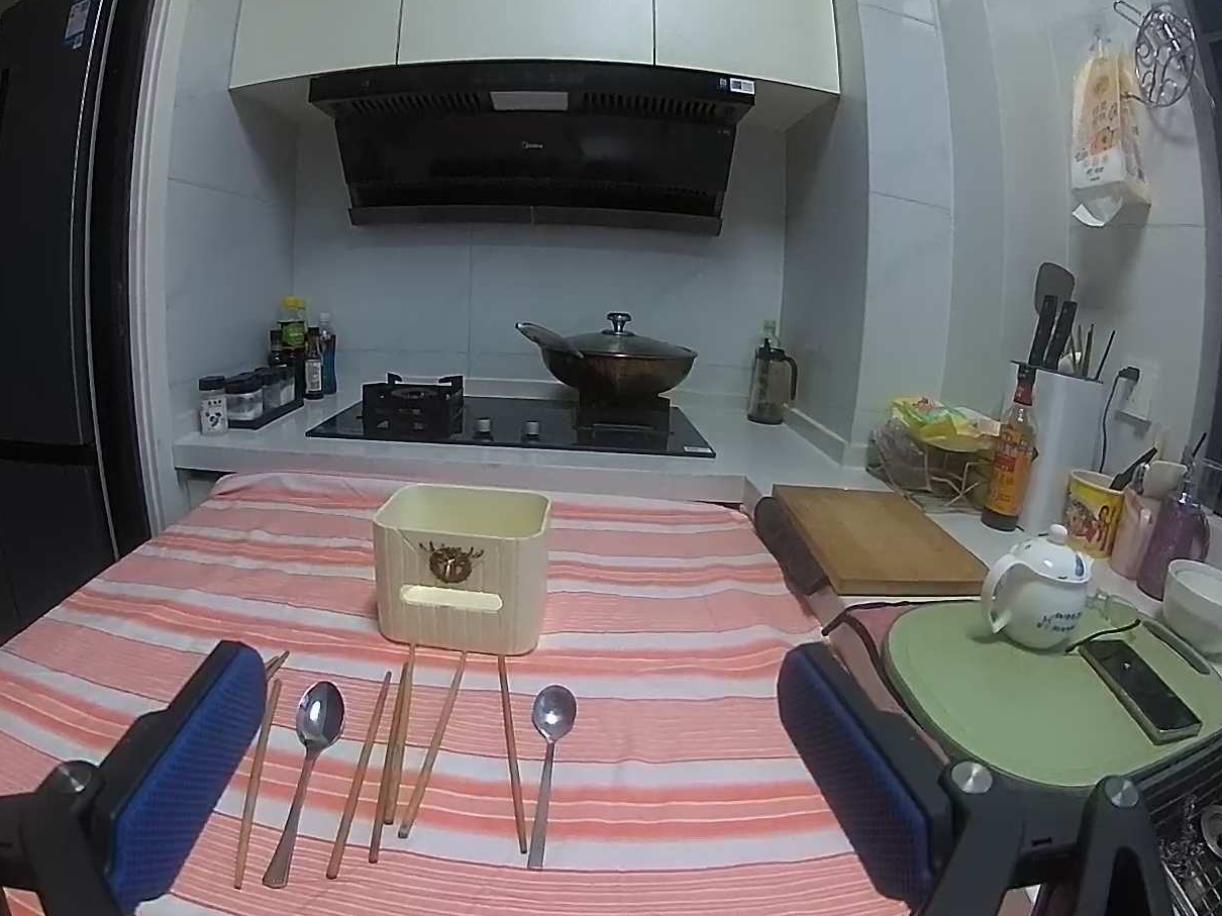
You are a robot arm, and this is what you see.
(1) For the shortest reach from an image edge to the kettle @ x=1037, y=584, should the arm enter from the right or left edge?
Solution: Right.
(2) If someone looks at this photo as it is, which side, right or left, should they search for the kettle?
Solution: Right.
